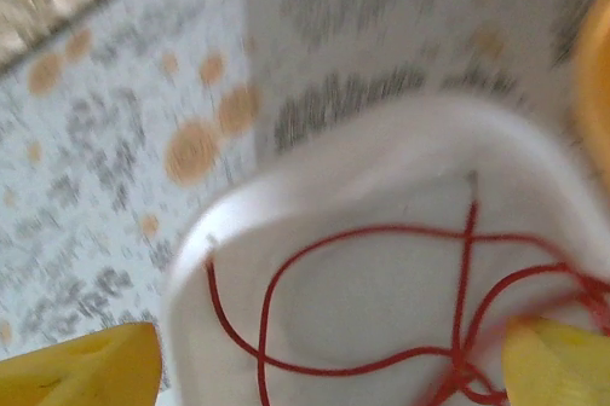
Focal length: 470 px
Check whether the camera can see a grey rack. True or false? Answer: false
